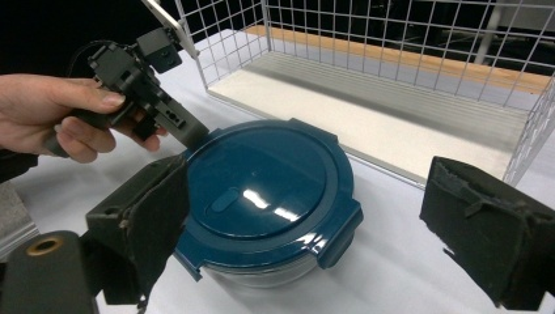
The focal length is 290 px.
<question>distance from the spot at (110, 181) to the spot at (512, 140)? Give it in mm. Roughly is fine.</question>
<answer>444</answer>
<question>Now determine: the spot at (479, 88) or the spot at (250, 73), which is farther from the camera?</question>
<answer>spot at (250, 73)</answer>
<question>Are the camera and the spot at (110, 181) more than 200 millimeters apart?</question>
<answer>Yes</answer>
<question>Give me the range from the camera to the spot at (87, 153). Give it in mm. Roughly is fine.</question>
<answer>276</answer>
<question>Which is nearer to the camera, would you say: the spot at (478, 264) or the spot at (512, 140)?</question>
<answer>spot at (478, 264)</answer>
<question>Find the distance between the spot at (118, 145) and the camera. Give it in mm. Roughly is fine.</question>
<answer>387</answer>
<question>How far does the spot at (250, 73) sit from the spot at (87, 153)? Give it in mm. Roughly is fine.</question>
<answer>270</answer>
